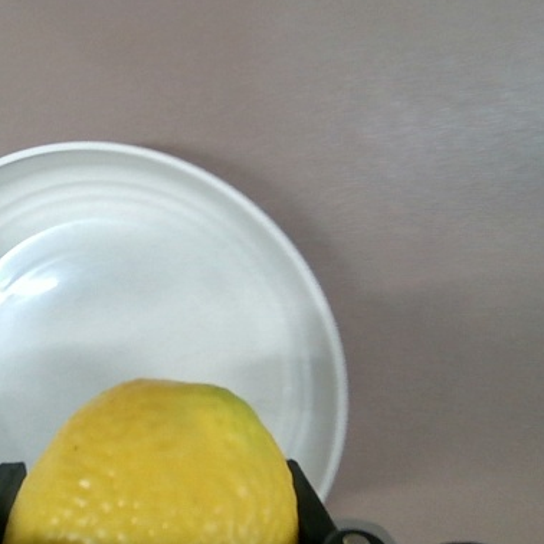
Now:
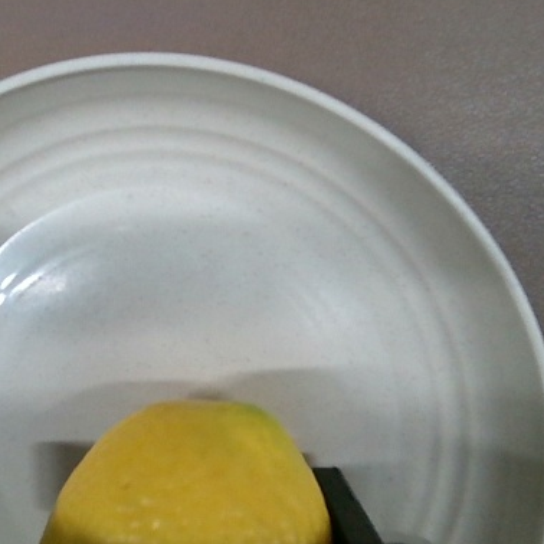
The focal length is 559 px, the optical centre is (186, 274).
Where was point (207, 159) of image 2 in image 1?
[125, 198]
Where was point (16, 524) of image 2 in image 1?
[21, 451]
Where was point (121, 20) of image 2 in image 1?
[65, 107]
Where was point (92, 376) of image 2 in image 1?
[64, 346]
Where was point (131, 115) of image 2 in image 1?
[73, 174]
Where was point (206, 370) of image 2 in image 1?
[138, 337]
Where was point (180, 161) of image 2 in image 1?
[108, 201]
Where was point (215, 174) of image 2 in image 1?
[131, 208]
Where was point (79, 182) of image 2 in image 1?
[44, 218]
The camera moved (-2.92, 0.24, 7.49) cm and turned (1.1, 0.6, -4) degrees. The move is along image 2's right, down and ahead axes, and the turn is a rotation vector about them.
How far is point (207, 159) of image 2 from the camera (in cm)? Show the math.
In image 1: (125, 198)
Lens distortion: small
Without the rotation = (125, 198) rotated by (-1.1, -0.6, 4) degrees = (124, 205)
Disparity in x = 124 - 207 = -83 px
Pixels from centre = 124 - 186 = -62 px
Depth = (focal length * move right - pixels from centre * move ahead) / disparity = (559 * (-2.92) - (-62) * 7.49) / (-83) = (-1632.28 - (-464.38)) / (-83) = -1167.9 / (-83) = 14.1 cm
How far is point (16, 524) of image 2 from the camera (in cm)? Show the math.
In image 1: (21, 451)
Lens distortion: small
Without the rotation = (21, 451) rotated by (-1.1, -0.6, 4) degrees = (1, 451)
Disparity in y = 451 - 524 = -73 px
Pixels from centre = 451 - 274 = 177 px
Depth = (focal length * move down - pixels from centre * move ahead) / disparity = (559 * 0.24 - 177 * 7.49) / (-73) = (134.16 - 1325.73) / (-73) = -1191.57 / (-73) = 16.3 cm
